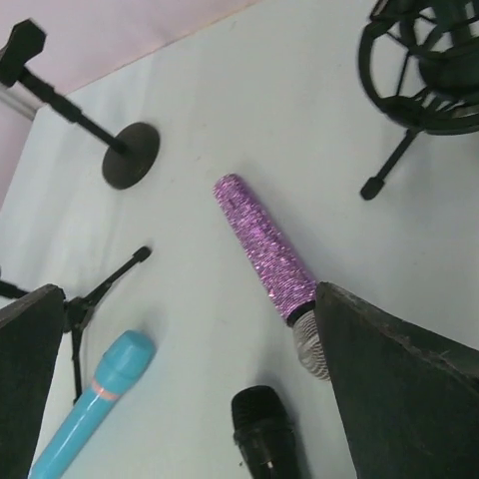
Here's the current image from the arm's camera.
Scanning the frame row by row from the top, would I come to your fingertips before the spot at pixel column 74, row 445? Yep.
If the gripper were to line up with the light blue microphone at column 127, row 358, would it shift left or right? Left.
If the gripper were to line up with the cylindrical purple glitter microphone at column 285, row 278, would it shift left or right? Right.
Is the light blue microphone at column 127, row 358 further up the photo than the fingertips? Nope.
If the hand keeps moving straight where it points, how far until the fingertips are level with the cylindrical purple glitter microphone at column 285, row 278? Around 12.4 centimeters.
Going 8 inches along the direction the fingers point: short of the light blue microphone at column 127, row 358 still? Nope.
